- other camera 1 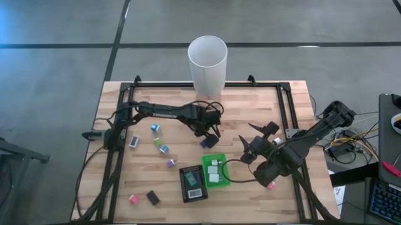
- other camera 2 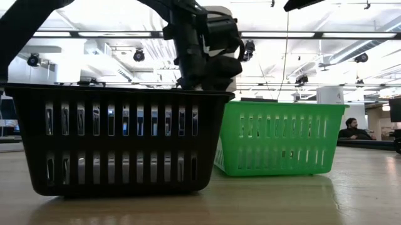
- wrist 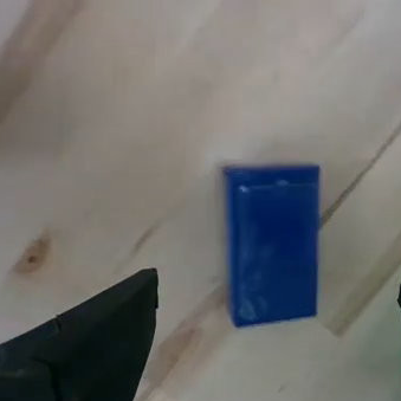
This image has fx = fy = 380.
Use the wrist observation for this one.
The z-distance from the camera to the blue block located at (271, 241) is six inches.
